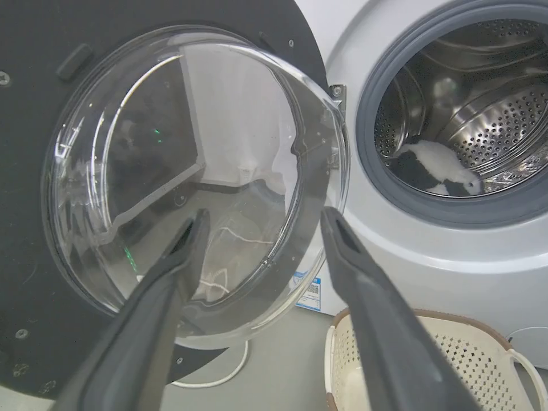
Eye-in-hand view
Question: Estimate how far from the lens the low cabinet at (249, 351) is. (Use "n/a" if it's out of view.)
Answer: n/a

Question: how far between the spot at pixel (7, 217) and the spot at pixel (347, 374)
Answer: About 61.5 cm

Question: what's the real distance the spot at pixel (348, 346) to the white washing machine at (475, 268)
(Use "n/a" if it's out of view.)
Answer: About 27.5 cm

